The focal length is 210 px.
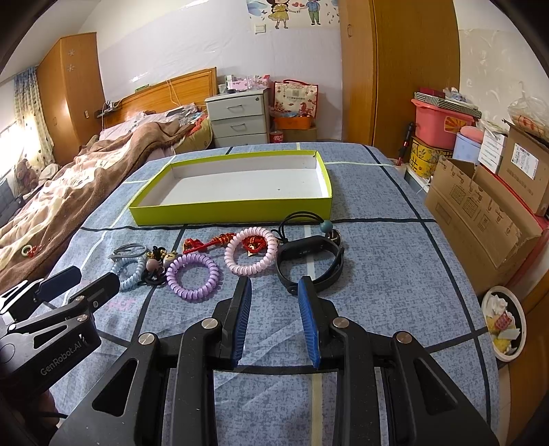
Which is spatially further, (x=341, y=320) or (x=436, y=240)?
(x=436, y=240)

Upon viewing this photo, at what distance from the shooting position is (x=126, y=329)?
0.475 feet

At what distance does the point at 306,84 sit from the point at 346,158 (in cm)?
140.8

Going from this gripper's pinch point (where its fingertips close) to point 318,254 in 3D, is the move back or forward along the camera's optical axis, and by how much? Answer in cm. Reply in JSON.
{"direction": "forward", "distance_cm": 7.9}

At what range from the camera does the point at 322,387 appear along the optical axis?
0.366 feet

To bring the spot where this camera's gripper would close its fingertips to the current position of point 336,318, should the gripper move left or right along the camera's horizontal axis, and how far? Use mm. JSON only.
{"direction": "right", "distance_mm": 25}

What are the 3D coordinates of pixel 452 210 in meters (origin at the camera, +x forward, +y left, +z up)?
(0.479, -0.560, 0.062)

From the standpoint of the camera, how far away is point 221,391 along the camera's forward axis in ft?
0.37

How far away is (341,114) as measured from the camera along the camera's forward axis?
1.56 m

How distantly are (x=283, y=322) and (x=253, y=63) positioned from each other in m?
1.87

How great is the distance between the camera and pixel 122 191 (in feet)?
1.21

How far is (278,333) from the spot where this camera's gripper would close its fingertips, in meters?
0.05

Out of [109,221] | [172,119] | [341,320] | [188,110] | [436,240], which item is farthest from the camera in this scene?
[188,110]

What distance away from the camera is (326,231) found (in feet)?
0.66

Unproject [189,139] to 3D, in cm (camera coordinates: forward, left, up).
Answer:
(110.3, 49.5, 53.8)

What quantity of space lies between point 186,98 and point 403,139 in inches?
66.18

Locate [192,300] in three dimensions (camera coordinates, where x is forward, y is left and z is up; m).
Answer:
(0.176, 0.074, -0.064)

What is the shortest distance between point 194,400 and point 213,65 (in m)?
2.02

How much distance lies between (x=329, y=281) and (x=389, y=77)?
107.5cm

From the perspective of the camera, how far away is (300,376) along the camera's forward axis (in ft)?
0.39

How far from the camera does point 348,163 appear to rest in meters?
0.36

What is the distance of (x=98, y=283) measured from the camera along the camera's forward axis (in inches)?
4.35

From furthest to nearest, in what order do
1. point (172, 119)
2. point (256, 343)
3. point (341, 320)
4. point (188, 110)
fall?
point (188, 110)
point (172, 119)
point (256, 343)
point (341, 320)

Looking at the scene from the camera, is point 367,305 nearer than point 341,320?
No

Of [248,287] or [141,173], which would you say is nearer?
[248,287]

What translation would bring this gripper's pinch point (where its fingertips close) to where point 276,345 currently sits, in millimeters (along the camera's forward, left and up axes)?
(11, -1, -48)

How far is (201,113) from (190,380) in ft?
5.70
